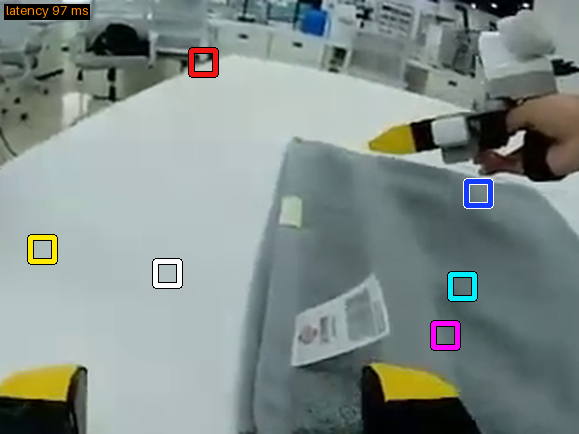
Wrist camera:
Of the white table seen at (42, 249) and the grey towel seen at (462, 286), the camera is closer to the white table.
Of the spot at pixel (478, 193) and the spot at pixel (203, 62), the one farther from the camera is the spot at pixel (203, 62).
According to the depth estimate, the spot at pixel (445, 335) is 19.8 centimeters from the camera.
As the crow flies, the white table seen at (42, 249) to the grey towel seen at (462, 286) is 27.8 centimeters.
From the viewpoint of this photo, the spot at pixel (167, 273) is 19.9 centimeters away.
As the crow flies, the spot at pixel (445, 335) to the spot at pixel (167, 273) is 16.5 centimeters.
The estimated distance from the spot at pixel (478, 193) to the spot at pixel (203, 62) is 254.3 centimeters.
